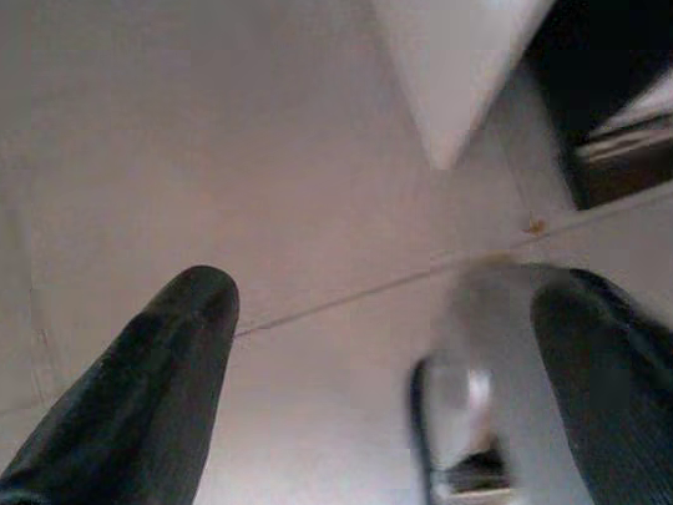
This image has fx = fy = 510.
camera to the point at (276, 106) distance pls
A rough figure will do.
Maybe 58 centimeters.
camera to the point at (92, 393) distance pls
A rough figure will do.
Maybe 6 centimeters.
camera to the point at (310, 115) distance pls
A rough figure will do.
Maybe 57 centimeters.
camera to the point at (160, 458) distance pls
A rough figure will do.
Maybe 6 centimeters.
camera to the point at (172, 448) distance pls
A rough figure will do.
Maybe 7 centimeters.
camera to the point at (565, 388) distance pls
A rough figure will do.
Maybe 9 centimeters.
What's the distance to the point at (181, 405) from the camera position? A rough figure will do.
Its depth is about 7 centimeters.
